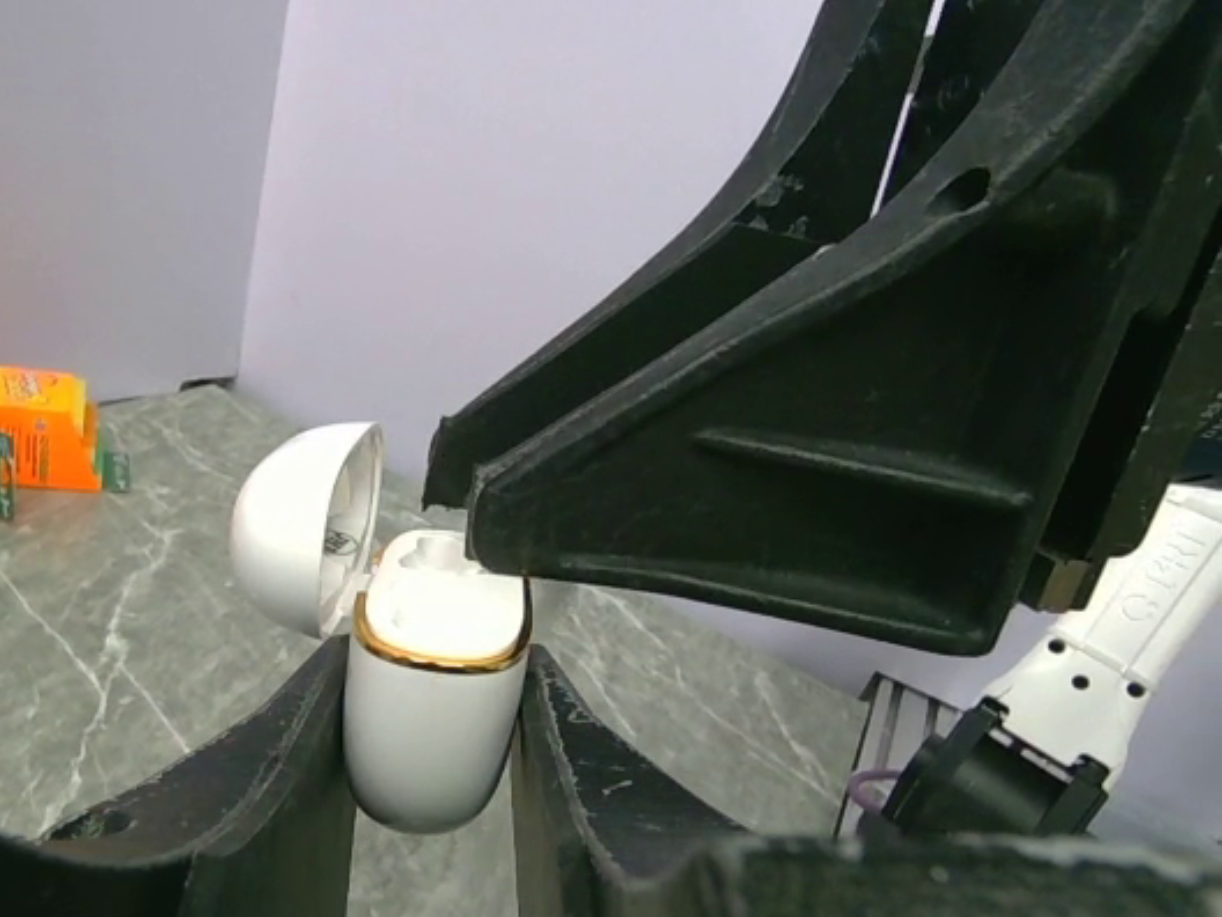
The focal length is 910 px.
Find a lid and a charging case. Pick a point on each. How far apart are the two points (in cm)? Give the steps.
Lid: pixel (304, 515), depth ~ 12.5 cm
Charging case: pixel (443, 628), depth ~ 11.0 cm
Offset in the image plane ~ 2.4 cm
Depth offset = 12.5 - 11.0 = 1.5 cm
Straight-line distance = sqrt(offset in the image plane**2 + depth offset**2) = sqrt(2.4**2 + 1.5**2) = 2.8 cm
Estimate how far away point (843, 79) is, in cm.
15.3
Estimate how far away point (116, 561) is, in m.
0.638
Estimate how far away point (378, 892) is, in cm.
45.1
